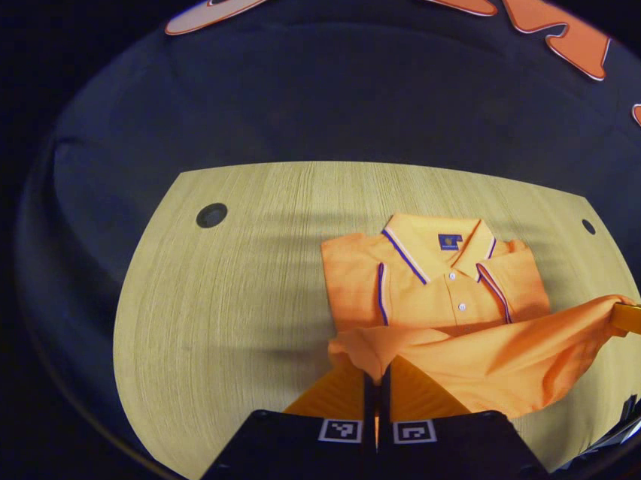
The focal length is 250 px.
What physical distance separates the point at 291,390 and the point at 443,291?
8.80 inches

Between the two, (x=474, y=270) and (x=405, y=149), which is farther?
(x=405, y=149)

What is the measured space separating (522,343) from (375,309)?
0.17 m

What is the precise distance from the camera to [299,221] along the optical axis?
366 mm

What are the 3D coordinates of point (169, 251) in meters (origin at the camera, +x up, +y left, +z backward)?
(-0.017, 0.261, -0.353)

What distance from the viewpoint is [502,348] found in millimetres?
151

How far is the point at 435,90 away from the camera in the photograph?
0.26 metres

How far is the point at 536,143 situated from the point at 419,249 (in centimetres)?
36.1

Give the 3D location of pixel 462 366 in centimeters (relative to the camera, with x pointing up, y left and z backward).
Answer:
(-12.5, -11.6, -15.3)

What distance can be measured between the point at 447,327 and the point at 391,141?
1.129 ft

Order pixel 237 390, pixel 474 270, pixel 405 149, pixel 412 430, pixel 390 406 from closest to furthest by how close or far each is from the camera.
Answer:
pixel 412 430
pixel 390 406
pixel 237 390
pixel 474 270
pixel 405 149

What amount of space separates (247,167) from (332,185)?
19.9 centimetres

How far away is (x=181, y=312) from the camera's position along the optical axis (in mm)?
281

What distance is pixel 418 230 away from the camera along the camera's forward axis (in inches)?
12.87

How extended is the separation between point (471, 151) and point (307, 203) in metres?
0.32

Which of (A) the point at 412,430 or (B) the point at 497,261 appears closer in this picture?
(A) the point at 412,430

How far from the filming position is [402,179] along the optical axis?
41.5 centimetres

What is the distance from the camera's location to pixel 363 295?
0.893ft

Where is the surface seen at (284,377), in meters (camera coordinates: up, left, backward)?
(-0.167, 0.049, -0.222)

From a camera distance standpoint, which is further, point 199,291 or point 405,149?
point 405,149

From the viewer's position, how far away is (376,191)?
40.0 cm

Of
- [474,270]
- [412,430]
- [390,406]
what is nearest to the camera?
[412,430]

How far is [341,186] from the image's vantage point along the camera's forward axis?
41.2cm
